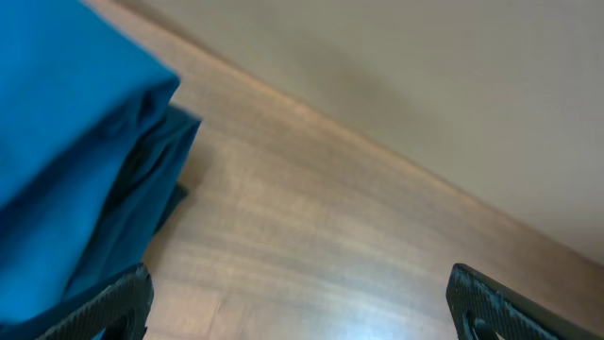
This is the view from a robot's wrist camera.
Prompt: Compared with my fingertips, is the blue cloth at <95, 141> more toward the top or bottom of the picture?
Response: Top.

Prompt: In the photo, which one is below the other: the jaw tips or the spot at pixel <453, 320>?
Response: The spot at pixel <453, 320>.

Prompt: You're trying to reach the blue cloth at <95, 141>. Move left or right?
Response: Left.

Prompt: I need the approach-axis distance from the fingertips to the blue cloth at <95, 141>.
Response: 11.8 centimeters.

